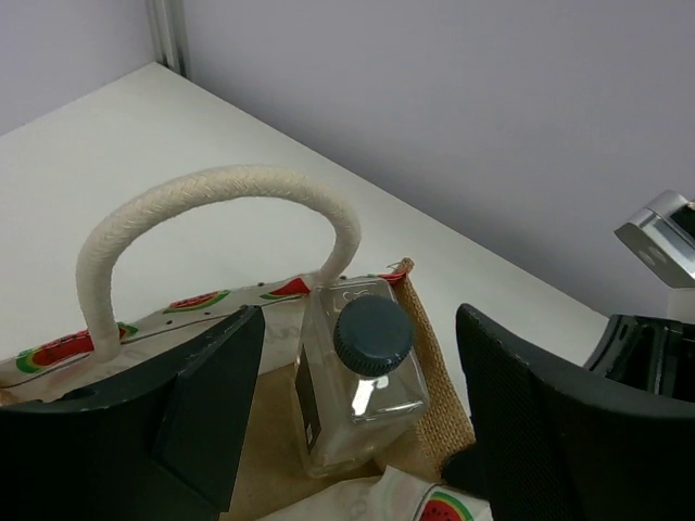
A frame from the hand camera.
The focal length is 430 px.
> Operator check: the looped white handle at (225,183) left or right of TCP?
The answer is left.
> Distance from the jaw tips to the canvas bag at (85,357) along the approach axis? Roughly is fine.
About 1 centimeter along the axis.
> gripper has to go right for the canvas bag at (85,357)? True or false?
False
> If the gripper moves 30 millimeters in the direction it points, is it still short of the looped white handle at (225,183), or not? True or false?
False
